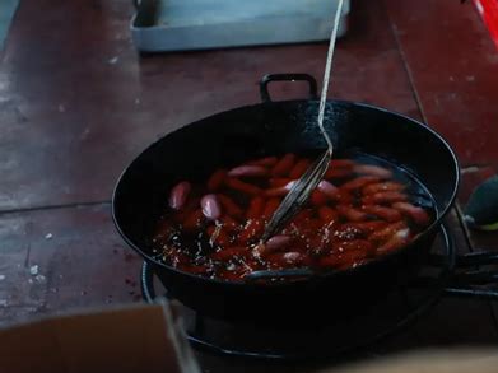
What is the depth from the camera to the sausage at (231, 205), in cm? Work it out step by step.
Edges: (217, 194), (240, 216)
Real size across the view ≈ 6.2 cm
Size in the image = √((240 - 217)² + (216 - 194)²) = 32 px
Focal length ≈ 1520 px
Distance = focal length · real size / size in the image = 1520 · 6.2 / 32 = 294.5 cm
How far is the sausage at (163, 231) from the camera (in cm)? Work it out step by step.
Edges: (168, 219), (158, 241)
Real size across the view ≈ 4.5 cm
Size in the image = √((168 - 158)² + (241 - 219)²) = 24 px
Distance = focal length · real size / size in the image = 1520 · 4.5 / 24 = 285.0 cm
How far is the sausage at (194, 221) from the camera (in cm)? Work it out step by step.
Edges: (184, 219), (205, 219)
Real size across the view ≈ 4.1 cm
Size in the image = 205 - 184 = 21 px
Distance = focal length · real size / size in the image = 1520 · 4.1 / 21 = 296.8 cm
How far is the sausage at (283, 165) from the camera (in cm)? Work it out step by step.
Edges: (273, 176), (294, 155)
Real size across the view ≈ 5.8 cm
Size in the image = √((294 - 273)² + (176 - 155)²) = 30 px
Distance = focal length · real size / size in the image = 1520 · 5.8 / 30 = 293.9 cm
